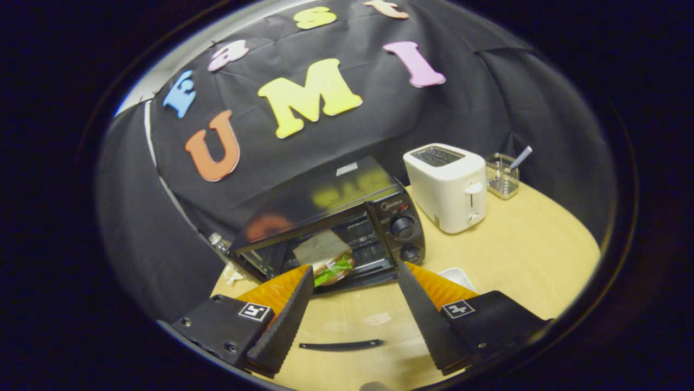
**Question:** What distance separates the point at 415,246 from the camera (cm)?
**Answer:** Its depth is about 25.3 centimeters.

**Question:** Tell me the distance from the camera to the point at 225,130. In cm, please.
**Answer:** 54.2 centimeters from the camera.

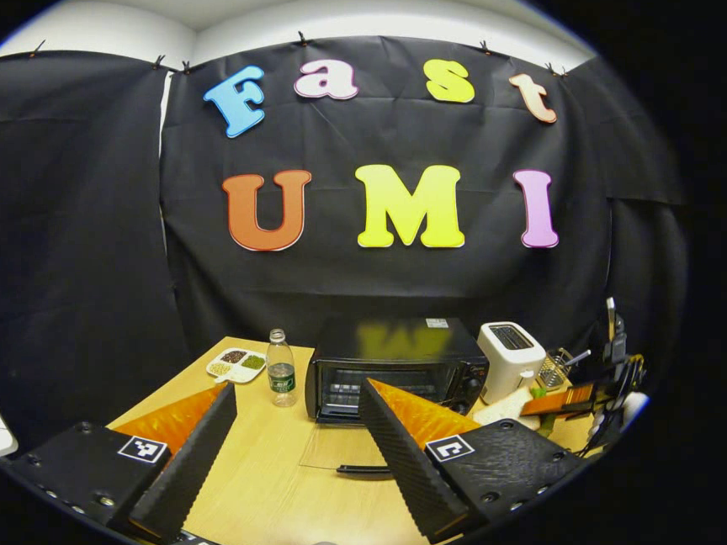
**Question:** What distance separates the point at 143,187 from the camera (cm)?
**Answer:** Its depth is about 59.6 centimeters.

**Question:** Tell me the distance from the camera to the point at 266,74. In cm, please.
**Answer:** 66.6 centimeters from the camera.

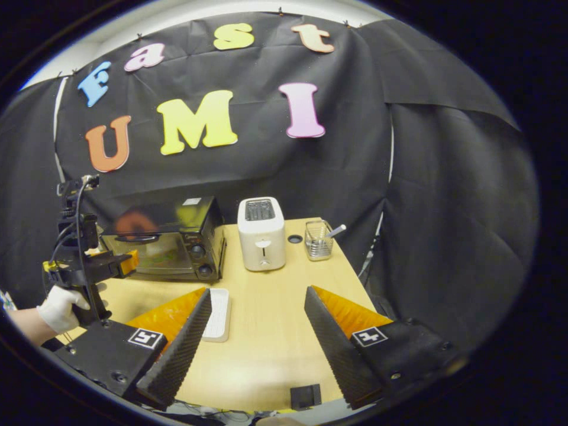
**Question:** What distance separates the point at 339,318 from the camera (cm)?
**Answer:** Its depth is about 9.3 centimeters.

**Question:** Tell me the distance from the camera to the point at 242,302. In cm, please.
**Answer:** 40.9 centimeters from the camera.

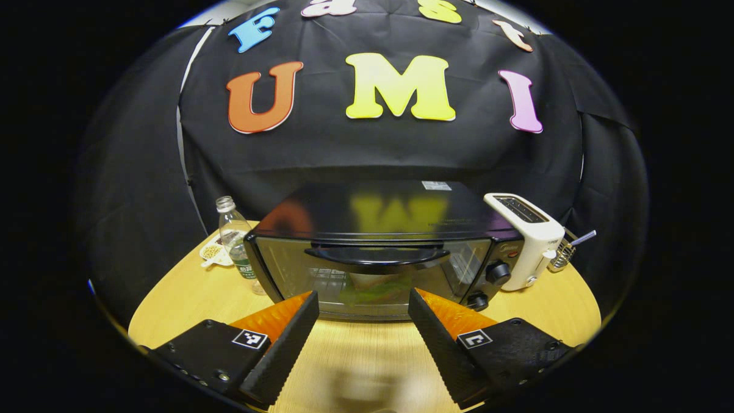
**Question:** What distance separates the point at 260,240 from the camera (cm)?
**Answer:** Its depth is about 18.1 centimeters.

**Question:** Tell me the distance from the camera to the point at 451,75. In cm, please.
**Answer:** 46.0 centimeters from the camera.

